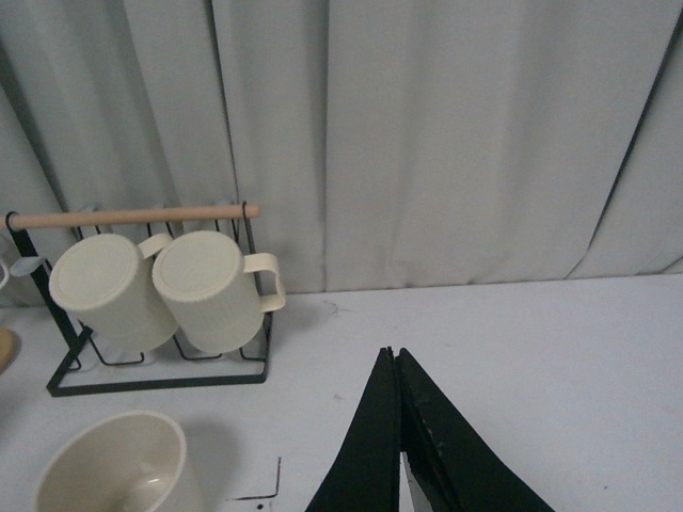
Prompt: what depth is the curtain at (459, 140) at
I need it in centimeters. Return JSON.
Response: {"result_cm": 44.1}

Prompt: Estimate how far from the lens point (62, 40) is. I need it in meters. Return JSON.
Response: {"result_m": 0.354}

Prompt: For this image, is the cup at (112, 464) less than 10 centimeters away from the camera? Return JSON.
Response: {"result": false}

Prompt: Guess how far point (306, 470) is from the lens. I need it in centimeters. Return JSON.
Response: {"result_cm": 36.7}

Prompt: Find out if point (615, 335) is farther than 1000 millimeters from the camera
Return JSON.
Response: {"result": false}

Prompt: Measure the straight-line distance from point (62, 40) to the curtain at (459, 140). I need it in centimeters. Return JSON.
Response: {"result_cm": 37.2}

